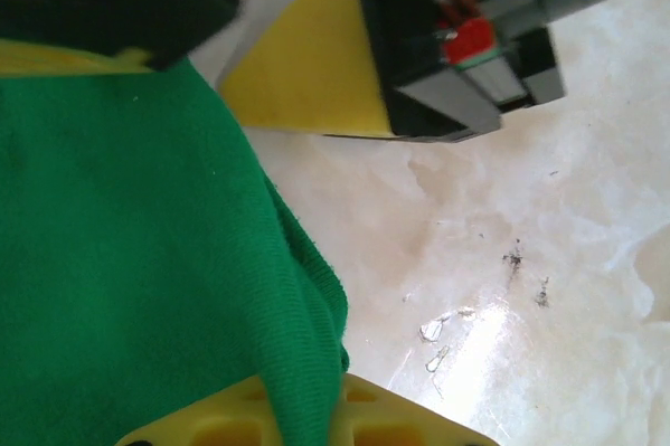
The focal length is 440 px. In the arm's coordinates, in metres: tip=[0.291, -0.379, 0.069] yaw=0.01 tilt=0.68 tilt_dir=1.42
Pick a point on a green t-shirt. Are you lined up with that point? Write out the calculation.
Green t-shirt: pixel (122, 256)
Going straight down, the gripper lands at: (288, 376)
Error right in the picture ≈ -0.054 m
Error up in the picture ≈ 0.037 m
Picture right, in the arm's axes = (cos(yaw), sin(yaw)) = (cos(0.01), sin(0.01)) = (1.000, 0.010)
Picture up, in the arm's axes = (-sin(yaw), cos(yaw)) = (-0.010, 1.000)
Move = error right × picture right + error up × picture up = -0.054 × (1.000, 0.010) + 0.037 × (-0.010, 1.000) = (-0.054, 0.036) m
Goal = tip + move = (0.291, -0.379) + (-0.054, 0.036) = (0.237, -0.343) m
Distance to move = √((-0.054)² + 0.036²) = 0.065 m
Lined up (within 0.02 m)? 0.065 ≥ 0.02, so no
